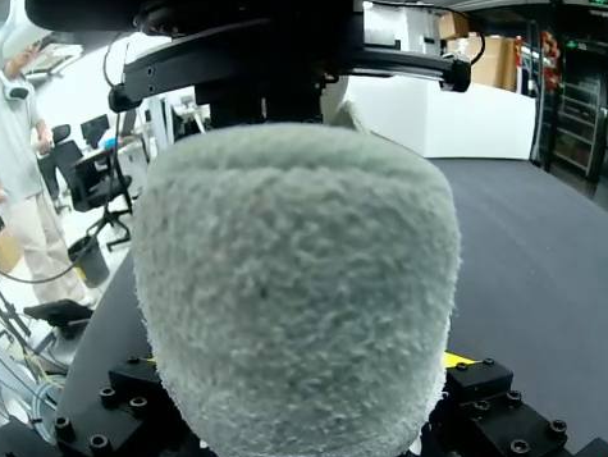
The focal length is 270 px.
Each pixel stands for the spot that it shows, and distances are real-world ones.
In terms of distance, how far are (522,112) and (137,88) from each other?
610 mm

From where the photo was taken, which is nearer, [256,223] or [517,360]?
[256,223]

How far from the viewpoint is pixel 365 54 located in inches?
3.11

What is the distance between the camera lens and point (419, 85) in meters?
0.366

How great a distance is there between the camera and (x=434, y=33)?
3649mm

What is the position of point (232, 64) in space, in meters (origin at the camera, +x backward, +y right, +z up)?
(-0.078, -0.025, 0.056)

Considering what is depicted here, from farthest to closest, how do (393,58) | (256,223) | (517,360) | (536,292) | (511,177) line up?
1. (511,177)
2. (536,292)
3. (517,360)
4. (393,58)
5. (256,223)

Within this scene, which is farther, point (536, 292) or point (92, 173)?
point (92, 173)

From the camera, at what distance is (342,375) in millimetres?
42

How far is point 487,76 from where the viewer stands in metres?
2.337

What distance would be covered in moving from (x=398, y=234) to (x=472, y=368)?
0.062 m

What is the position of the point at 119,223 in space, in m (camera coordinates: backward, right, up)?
(-1.867, -1.520, 0.076)

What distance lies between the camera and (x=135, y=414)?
4.9cm

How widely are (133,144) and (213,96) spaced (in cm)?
261.9

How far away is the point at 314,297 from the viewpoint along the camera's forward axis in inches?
1.59

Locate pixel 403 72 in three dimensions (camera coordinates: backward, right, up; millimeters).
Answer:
(-84, 36, 59)

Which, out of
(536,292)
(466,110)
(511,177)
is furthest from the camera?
(466,110)

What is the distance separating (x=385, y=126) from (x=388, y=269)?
568mm

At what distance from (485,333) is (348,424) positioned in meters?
0.125

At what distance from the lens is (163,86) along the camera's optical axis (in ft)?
0.280

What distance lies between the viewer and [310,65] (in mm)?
78

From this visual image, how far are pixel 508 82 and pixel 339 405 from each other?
3.708m

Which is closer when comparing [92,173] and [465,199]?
[465,199]
